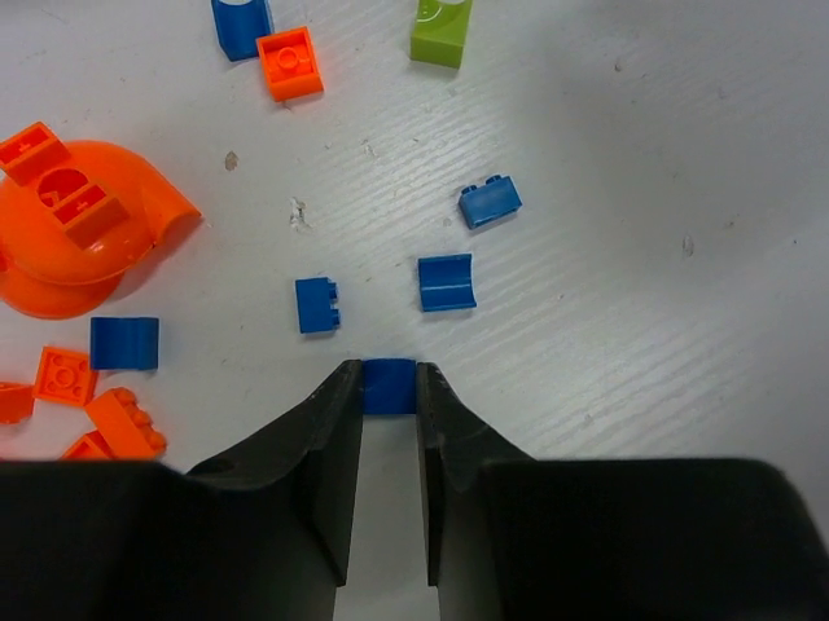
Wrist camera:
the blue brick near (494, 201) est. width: 11 mm.
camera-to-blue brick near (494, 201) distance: 150 mm.
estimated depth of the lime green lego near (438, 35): 147 mm.
